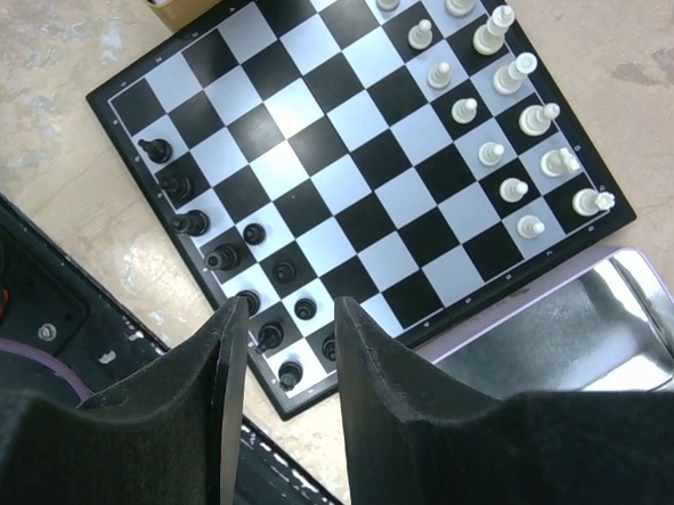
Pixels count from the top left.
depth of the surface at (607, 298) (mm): 365
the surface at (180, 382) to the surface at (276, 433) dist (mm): 318
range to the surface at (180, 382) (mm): 80
